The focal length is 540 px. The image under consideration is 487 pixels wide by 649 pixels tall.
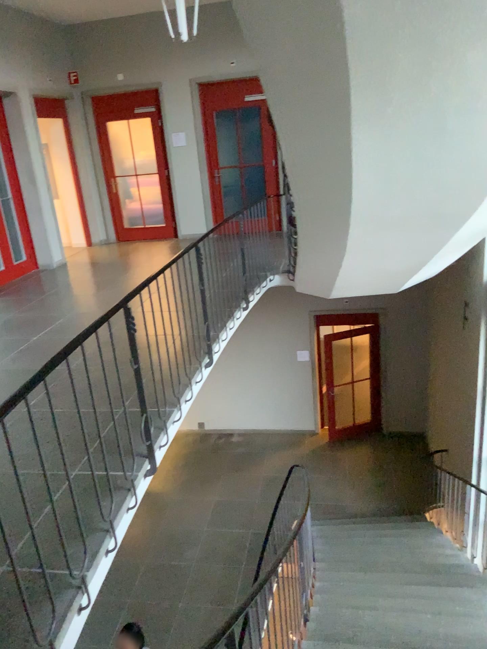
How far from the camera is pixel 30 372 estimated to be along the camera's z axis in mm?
4262

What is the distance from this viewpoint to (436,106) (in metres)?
2.19

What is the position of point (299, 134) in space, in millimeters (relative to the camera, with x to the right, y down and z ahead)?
(272, -874, 2572)

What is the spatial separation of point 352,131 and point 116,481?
82.2 inches

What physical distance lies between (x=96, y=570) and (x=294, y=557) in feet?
4.10

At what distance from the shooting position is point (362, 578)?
4.83 metres

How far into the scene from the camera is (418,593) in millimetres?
4555

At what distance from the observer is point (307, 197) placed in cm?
338

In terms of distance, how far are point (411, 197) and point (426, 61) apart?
1.25m

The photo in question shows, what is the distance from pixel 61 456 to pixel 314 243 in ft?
9.50

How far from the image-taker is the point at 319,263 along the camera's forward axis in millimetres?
4777

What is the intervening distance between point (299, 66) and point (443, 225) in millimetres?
1963

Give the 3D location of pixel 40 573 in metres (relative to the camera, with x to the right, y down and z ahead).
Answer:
(-0.82, 1.04, 2.20)

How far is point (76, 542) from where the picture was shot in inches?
93.4

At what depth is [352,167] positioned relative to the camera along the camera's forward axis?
274cm

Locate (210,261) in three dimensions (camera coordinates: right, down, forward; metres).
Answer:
(-0.26, -0.46, 4.36)

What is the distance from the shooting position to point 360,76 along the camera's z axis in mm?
2008
